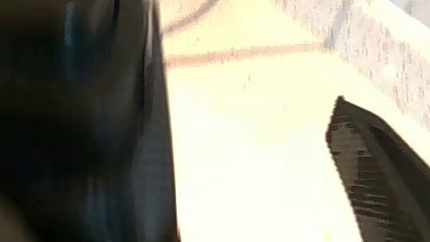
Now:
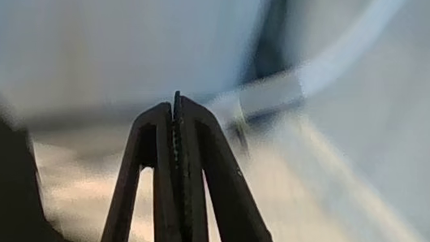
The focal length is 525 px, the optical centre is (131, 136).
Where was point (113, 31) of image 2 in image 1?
out of view
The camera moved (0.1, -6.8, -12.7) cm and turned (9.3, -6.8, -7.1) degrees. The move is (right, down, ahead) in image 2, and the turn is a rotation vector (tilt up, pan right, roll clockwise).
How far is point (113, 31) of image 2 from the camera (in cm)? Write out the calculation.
In image 1: out of view, so can't triangulate
Estimated depth ≈ 45.6 cm
